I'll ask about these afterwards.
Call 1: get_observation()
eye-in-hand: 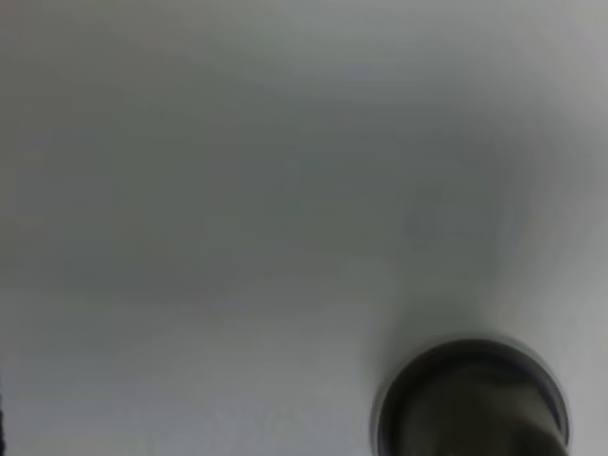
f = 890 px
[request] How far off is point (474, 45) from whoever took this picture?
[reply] around 6.4 in
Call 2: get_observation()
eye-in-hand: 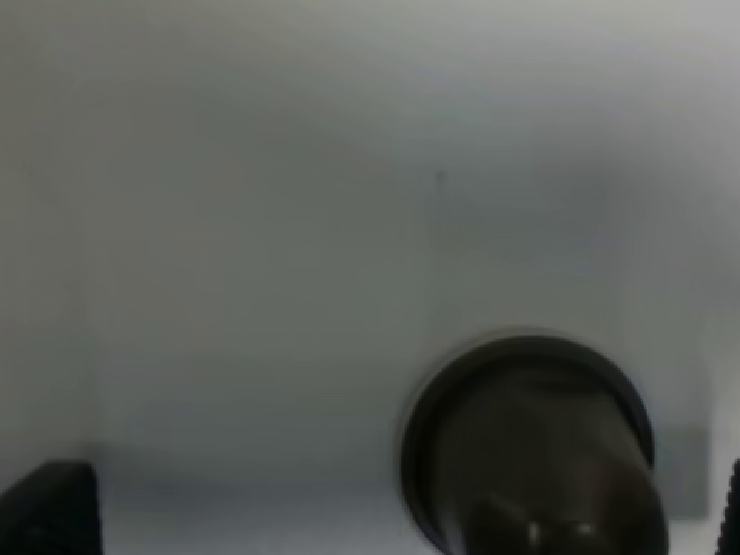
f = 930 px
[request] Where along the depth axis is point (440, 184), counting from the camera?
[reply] around 4.9 in
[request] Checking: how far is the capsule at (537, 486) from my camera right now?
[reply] around 3.9 in
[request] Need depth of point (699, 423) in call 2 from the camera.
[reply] around 5.2 in
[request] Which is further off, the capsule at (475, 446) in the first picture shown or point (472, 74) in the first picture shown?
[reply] point (472, 74) in the first picture shown
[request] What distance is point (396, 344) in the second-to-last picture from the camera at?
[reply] around 6.6 in
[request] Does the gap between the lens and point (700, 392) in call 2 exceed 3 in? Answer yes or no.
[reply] yes
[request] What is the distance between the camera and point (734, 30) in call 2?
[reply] around 4.9 in
